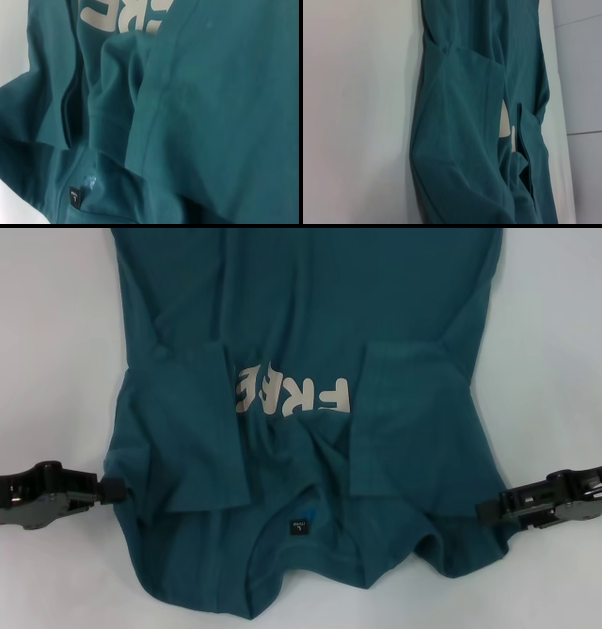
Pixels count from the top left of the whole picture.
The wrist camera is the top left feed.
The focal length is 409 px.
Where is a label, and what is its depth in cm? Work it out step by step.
Pixel: (75, 198)
Endpoints: (75, 188), (75, 208)
Apparent size = 208 - 188 = 20 px
Actual size ≈ 1.4 cm
Distance from the camera = focal length * actual size / apparent size = 409 * 1.4 / 20 = 28.6 cm
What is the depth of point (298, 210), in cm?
19.7
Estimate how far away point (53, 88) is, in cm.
38.2
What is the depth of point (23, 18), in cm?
52.4
